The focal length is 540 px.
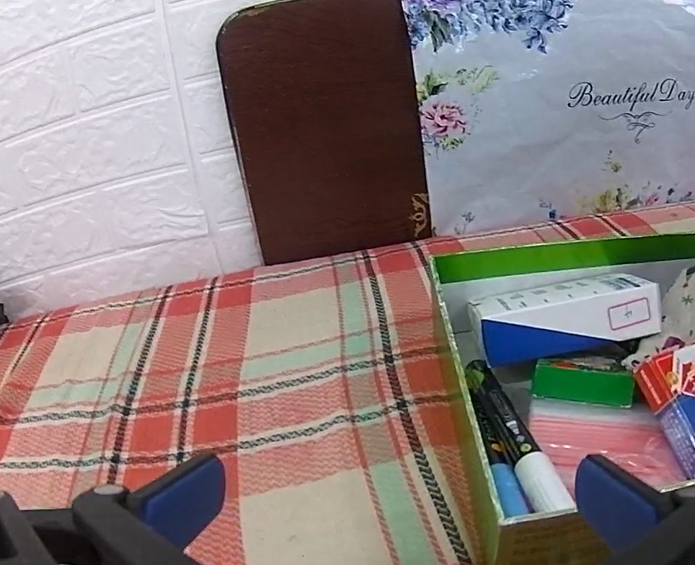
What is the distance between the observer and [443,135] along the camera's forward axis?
1.589ft

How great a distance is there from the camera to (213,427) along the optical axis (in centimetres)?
34.5

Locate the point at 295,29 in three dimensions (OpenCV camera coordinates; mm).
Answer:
(-49, -220, 432)

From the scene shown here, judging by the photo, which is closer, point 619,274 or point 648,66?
point 619,274

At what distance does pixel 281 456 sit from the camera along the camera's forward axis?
315mm

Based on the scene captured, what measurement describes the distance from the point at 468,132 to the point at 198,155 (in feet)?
0.84

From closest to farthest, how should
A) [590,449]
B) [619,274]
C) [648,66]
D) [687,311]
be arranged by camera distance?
[590,449] < [687,311] < [619,274] < [648,66]

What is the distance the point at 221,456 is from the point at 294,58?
1.083 ft

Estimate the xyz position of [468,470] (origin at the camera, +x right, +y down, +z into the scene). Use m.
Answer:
(0.061, 0.096, 0.260)

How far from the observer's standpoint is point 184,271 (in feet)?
1.79

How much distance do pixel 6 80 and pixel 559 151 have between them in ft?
1.82

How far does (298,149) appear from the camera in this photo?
1.590 feet

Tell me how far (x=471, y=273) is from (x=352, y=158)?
7.47 inches

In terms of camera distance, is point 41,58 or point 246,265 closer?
point 41,58

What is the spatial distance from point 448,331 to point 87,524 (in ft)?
0.76

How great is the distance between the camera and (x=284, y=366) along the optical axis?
15.23 inches

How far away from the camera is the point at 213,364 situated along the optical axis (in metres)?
0.40

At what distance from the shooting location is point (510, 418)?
0.26 meters

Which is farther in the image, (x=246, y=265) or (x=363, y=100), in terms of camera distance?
(x=246, y=265)

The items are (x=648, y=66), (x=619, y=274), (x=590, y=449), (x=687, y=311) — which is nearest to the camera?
(x=590, y=449)

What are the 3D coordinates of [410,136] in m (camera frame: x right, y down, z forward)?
(0.057, -0.136, 0.487)

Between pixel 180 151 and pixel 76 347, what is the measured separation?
205 millimetres

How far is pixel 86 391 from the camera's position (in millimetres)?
392
